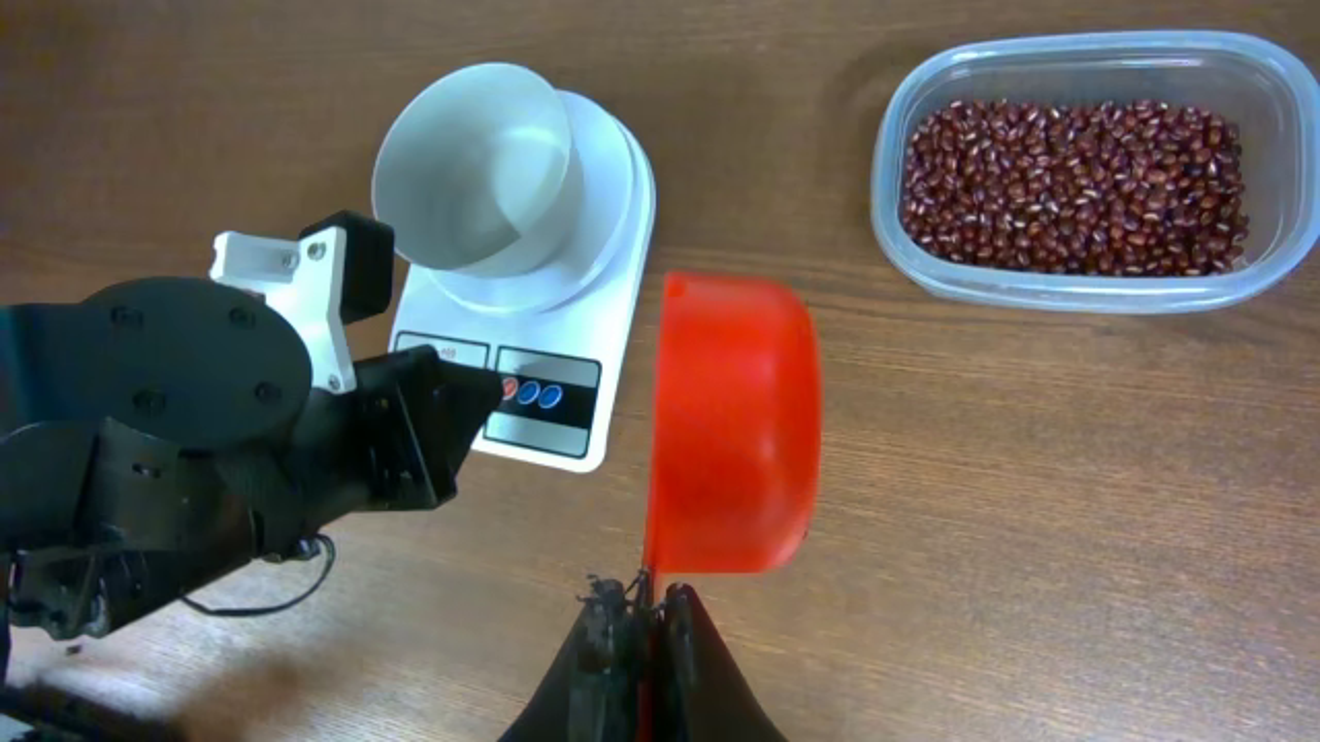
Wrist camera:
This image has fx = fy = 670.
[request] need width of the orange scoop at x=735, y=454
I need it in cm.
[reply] Just about 2.4 cm.
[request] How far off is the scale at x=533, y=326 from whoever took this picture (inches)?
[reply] It's 15.4 in away.
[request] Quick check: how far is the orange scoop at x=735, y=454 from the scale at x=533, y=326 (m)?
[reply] It's about 0.311 m.
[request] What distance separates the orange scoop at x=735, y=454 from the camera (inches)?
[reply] Roughly 3.7 in.
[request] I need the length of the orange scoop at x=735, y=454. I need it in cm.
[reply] I'd guess 4.6 cm.
